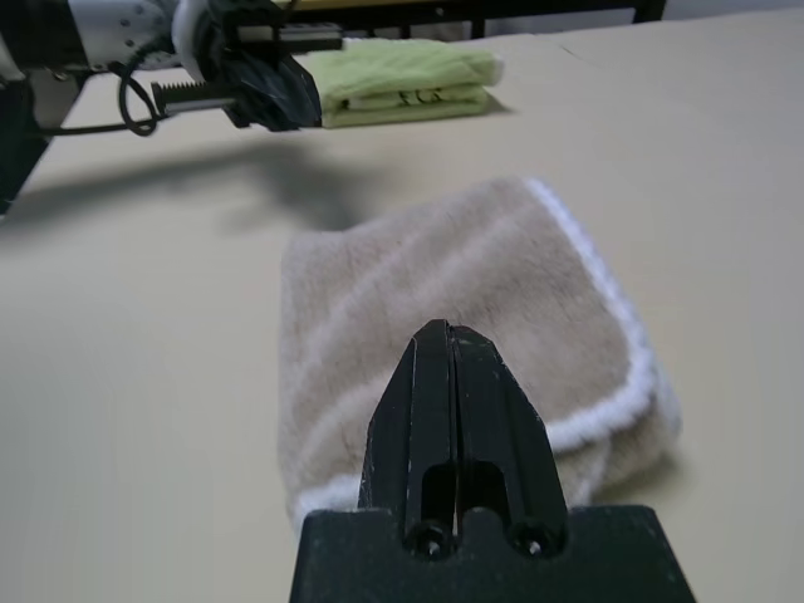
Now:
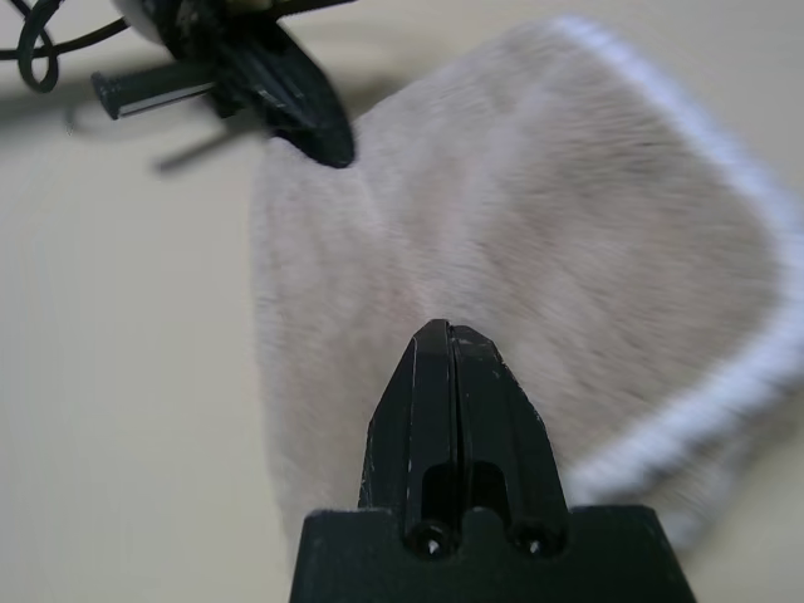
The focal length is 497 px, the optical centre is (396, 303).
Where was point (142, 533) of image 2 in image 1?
[212, 506]
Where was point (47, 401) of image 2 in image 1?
[148, 414]
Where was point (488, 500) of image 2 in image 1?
on the gripper
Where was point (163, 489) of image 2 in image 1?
[228, 479]
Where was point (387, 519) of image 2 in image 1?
on the gripper
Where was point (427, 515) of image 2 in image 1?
on the gripper
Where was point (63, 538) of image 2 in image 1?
[159, 504]
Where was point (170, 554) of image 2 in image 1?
[231, 521]
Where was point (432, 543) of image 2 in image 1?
on the gripper
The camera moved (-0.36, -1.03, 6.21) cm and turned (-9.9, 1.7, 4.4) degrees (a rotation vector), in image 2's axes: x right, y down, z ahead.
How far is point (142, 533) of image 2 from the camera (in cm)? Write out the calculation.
Same point in image 1: (212, 506)
Lens distortion: small
With the camera's turn undone = (212, 506) rotated by (9.9, -1.7, -4.4) degrees = (218, 426)
Disparity in y = 426 - 533 = -107 px
Pixels from centre = 426 - 303 = 123 px
Depth = (focal length · move down - pixels from centre · move ahead) / disparity = (497 · (-1.03) - 123 · 6.21) / (-107) = (-511.91 - 763.83) / (-107) = -1275.74 / (-107) = 11.9 cm
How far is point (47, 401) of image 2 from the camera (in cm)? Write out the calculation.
Same point in image 1: (148, 414)
Lens distortion: small
With the camera's turn undone = (148, 414) rotated by (9.9, -1.7, -4.4) degrees = (142, 346)
Disparity in x = 142 - 47 = 95 px
Pixels from centre = 142 - 396 = -254 px
Depth = (focal length · move right - pixels from centre · move ahead) / disparity = (497 · (-0.36) - (-254) · 6.21) / 95 = (-178.92 - (-1577.34)) / 95 = 1398.42 / 95 = 14.7 cm
